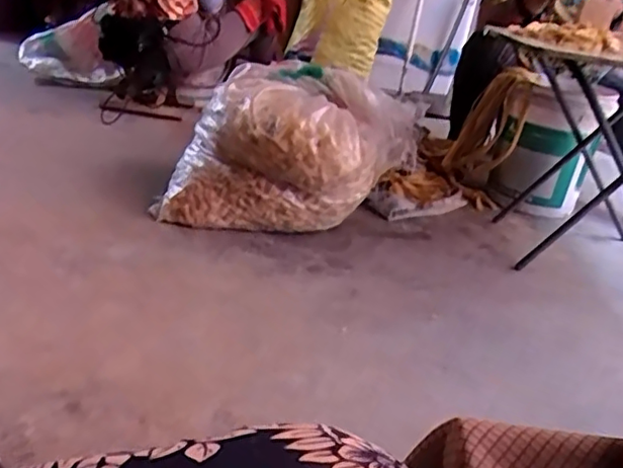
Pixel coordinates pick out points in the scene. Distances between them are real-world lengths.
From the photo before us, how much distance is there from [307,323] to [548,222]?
3.302 feet

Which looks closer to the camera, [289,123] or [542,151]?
[289,123]

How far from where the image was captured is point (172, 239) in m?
1.427

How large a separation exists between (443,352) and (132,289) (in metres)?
0.587

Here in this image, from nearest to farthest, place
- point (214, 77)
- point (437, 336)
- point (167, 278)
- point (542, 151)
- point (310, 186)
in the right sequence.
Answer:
point (437, 336) → point (167, 278) → point (310, 186) → point (542, 151) → point (214, 77)

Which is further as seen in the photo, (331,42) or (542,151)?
(331,42)

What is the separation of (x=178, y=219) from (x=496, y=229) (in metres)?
0.855

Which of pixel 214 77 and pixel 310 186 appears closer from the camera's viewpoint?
pixel 310 186

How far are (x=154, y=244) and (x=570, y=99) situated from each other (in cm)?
107.1

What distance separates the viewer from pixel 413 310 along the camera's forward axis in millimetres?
1212

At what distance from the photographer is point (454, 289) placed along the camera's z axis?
1346mm

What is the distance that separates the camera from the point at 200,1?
2152mm

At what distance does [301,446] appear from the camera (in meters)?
0.261

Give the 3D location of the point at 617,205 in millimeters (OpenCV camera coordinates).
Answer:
(865, -81, 1769)

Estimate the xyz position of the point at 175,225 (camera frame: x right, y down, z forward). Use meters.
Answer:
(-0.313, -0.020, 1.441)

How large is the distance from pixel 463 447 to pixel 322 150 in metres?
1.095

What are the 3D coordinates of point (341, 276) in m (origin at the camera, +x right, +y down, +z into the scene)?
(0.061, 0.086, 1.285)

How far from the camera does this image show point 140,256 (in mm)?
1328

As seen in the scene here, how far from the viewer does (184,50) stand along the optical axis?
2.127 metres

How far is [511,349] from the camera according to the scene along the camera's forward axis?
1.105m

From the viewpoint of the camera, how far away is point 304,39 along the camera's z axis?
2606 millimetres

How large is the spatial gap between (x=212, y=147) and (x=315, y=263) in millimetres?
370

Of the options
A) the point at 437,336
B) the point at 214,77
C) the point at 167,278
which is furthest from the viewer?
the point at 214,77
